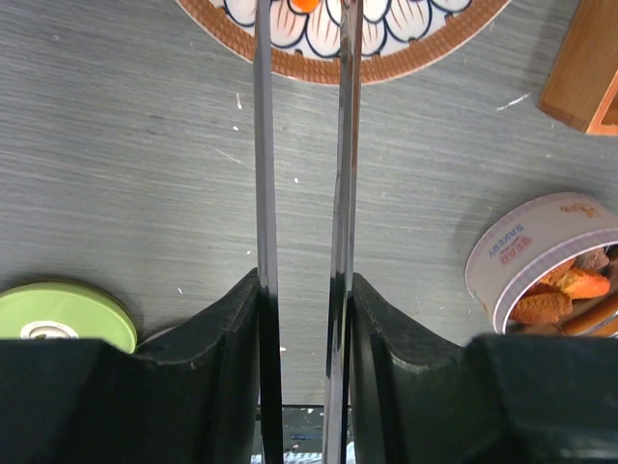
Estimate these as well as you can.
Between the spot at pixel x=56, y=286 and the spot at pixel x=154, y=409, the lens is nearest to the spot at pixel x=154, y=409.
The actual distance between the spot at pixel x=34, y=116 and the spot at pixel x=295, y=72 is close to 16.0 centimeters.
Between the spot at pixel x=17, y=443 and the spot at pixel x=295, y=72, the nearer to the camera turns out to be the spot at pixel x=17, y=443.
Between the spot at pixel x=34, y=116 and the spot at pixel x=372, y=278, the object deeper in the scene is the spot at pixel x=372, y=278.
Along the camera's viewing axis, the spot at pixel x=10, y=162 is 23.7 centimeters out.
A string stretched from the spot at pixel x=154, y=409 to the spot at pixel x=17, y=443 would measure 2.2 centimeters.
